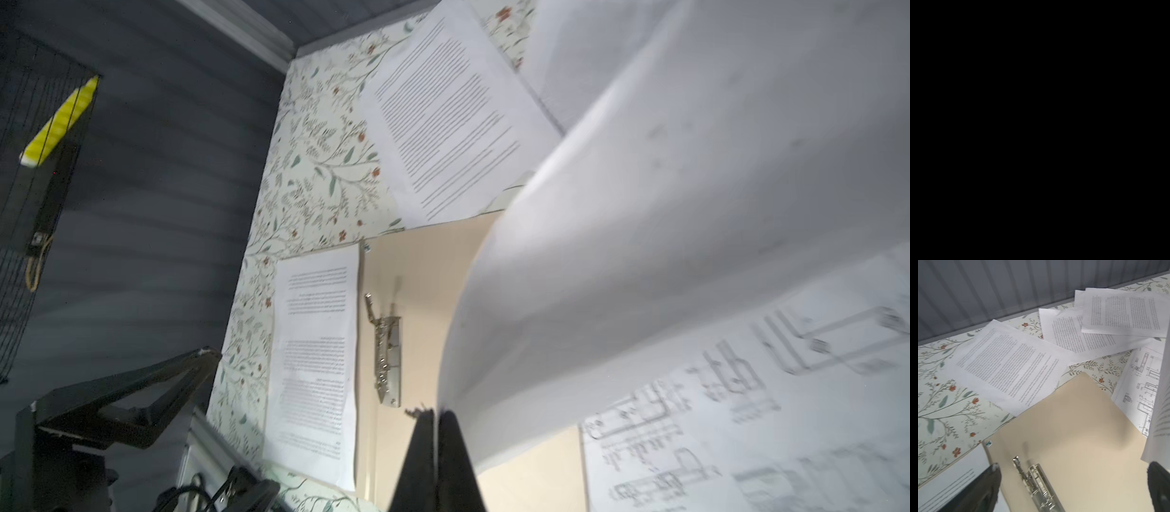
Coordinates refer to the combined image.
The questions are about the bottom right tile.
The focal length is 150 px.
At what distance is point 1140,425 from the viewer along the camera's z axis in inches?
11.18

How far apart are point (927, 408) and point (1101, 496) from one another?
41.8 cm

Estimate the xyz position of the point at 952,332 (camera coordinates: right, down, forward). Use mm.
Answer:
(-282, -160, 544)

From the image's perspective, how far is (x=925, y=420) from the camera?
392mm

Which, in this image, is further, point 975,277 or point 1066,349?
point 975,277

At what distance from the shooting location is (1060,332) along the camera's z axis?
44.9cm

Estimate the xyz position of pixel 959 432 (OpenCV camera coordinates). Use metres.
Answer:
(-0.174, 0.094, 0.362)

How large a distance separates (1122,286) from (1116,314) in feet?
0.497

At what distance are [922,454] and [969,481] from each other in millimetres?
120

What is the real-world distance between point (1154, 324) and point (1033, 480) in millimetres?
502

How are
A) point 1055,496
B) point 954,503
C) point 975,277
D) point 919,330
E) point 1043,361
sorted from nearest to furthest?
point 954,503 < point 1055,496 < point 1043,361 < point 975,277 < point 919,330

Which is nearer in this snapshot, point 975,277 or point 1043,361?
point 1043,361

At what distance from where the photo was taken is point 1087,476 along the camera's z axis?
0.871 feet

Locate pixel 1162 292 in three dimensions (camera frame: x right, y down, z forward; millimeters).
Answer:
(419, -314, 456)

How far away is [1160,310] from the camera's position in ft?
1.376

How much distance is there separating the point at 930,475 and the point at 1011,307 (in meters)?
0.465

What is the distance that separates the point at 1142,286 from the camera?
487 millimetres

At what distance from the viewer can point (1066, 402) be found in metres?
0.342

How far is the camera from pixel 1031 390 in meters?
0.375

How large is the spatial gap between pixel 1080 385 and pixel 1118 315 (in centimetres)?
27.6

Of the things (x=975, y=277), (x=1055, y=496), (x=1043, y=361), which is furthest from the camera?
(x=975, y=277)

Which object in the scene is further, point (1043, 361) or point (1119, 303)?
point (1119, 303)

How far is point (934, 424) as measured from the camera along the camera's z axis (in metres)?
0.384
